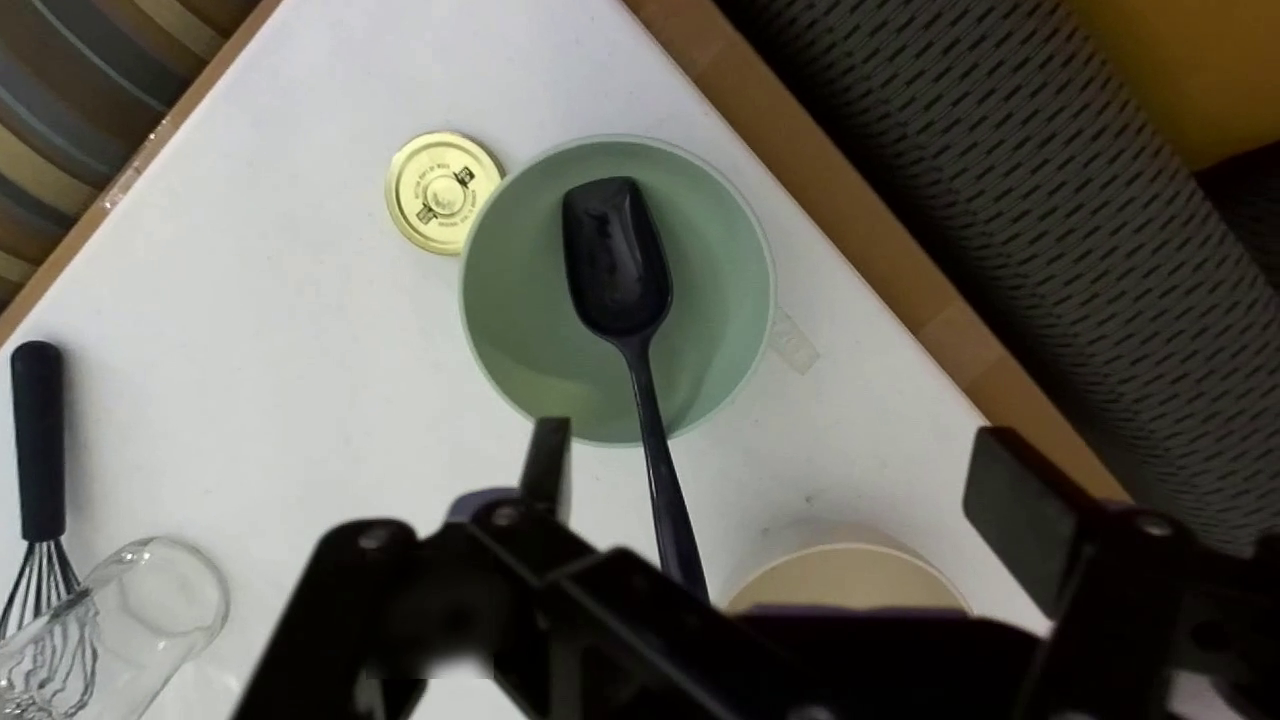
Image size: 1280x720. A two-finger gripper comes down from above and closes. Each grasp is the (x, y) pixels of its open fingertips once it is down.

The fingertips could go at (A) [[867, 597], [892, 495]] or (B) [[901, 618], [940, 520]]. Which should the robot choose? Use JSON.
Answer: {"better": "A", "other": "slips"}

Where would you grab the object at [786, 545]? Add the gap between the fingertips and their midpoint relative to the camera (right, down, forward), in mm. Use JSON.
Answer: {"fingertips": [[862, 507], [869, 607]], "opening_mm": 68, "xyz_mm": [135, 119, 446]}

